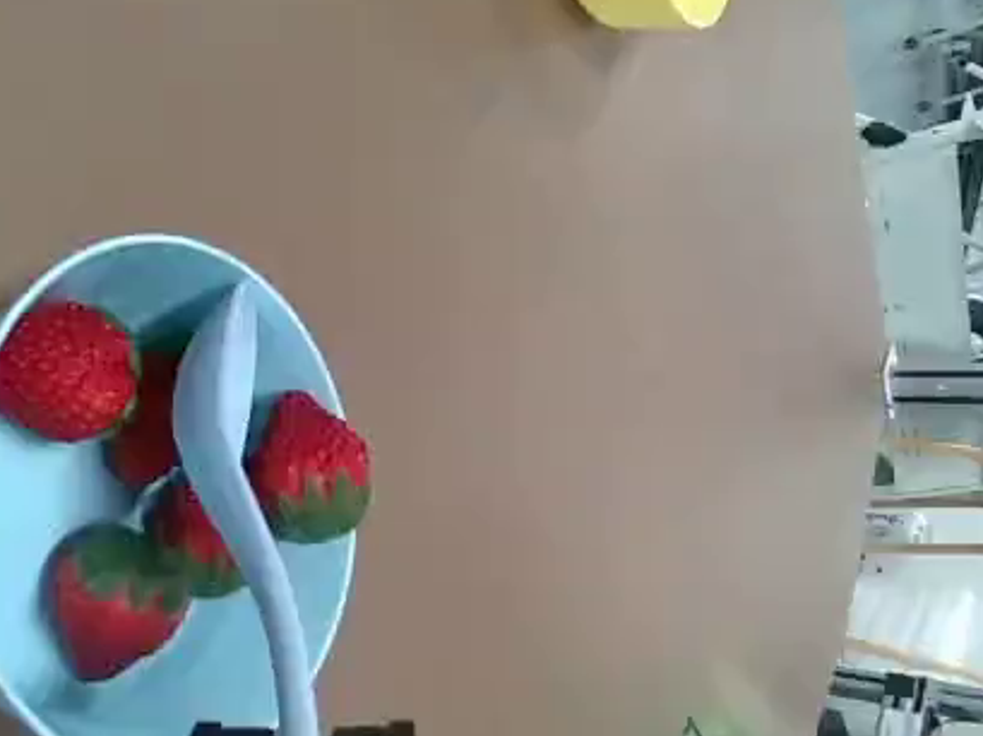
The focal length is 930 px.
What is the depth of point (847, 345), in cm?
85.6
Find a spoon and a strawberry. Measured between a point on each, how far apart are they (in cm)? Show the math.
Spoon: pixel (215, 388), depth ≈ 19.7 cm
Strawberry: pixel (63, 369), depth ≈ 20.1 cm
Gap in the image plane ≈ 3.4 cm
Depth gap = 20.1 - 19.7 = 0.4 cm
Total distance = √(gap in the image plane² + depth gap²) = √(3.4² + 0.4²) = 3.4 cm
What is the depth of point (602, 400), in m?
0.470
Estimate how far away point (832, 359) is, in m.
0.814
